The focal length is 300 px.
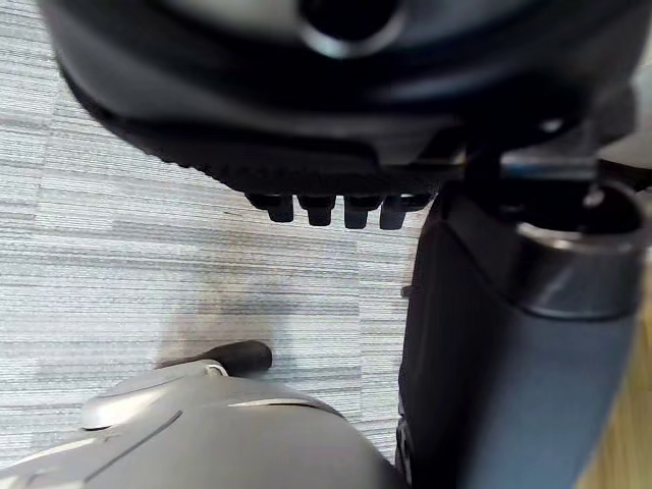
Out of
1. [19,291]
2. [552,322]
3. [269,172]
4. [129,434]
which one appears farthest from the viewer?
[19,291]

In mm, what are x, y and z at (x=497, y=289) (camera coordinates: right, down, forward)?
(23, 4, 43)

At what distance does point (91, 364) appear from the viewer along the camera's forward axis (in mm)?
455

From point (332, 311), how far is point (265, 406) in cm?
47.0

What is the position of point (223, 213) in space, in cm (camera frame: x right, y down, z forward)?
(-20.6, -8.4, 54.2)

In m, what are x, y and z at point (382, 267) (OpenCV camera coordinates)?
(0.091, 0.015, 0.623)

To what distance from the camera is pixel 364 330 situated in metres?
0.592

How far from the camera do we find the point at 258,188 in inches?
3.02

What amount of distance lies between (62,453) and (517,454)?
134 millimetres

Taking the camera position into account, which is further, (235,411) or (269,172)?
(235,411)

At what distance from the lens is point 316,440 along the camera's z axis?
0.085 meters

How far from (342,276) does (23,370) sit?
509mm

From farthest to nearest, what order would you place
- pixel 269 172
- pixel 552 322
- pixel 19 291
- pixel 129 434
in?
pixel 19 291 → pixel 129 434 → pixel 269 172 → pixel 552 322

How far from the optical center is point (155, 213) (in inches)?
20.03

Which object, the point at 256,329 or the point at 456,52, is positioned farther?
the point at 256,329

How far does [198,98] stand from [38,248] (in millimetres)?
593

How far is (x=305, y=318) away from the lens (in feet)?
1.841

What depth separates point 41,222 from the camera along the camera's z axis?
0.459 meters

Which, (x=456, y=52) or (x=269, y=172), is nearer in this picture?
(x=456, y=52)

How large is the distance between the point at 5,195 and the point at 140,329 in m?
0.285

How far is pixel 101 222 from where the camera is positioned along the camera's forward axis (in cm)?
48.3

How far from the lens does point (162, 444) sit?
0.087 m

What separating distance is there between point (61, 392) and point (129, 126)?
1.884ft
